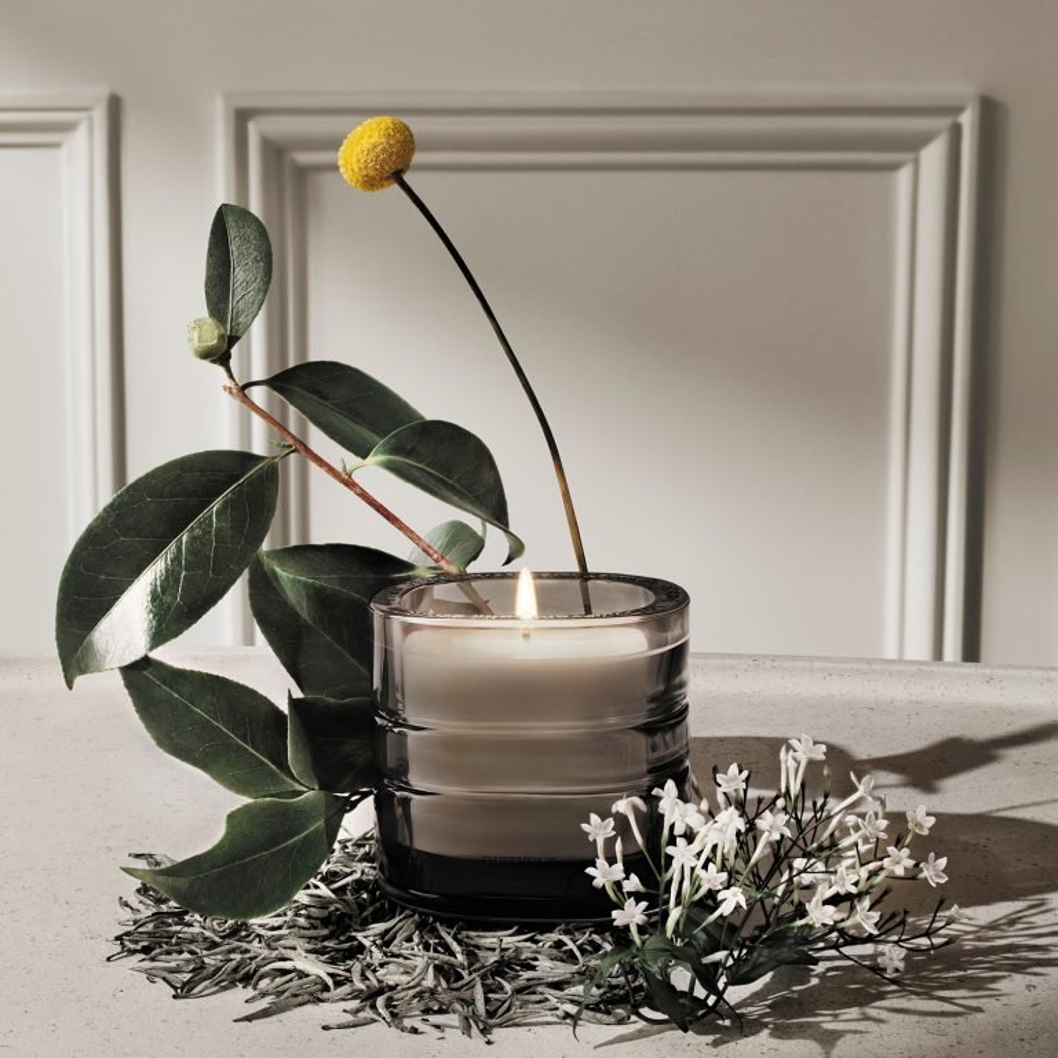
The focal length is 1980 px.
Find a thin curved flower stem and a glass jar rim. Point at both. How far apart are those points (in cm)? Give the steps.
Thin curved flower stem: at (517, 371), depth ~ 62.2 cm
Glass jar rim: at (646, 612), depth ~ 61.5 cm
Offset in the image plane ~ 8.6 cm
Depth offset = 62.2 - 61.5 = 0.7 cm
Straight-line distance = sqrt(offset in the image plane**2 + depth offset**2) = sqrt(8.6**2 + 0.7**2) = 8.6 cm
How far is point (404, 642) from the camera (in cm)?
61.6
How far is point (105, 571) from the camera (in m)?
0.623
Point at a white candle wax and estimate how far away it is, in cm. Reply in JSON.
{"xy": [524, 675], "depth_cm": 60.4}
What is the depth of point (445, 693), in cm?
61.0
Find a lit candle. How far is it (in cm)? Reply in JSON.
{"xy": [520, 730], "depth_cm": 60.5}
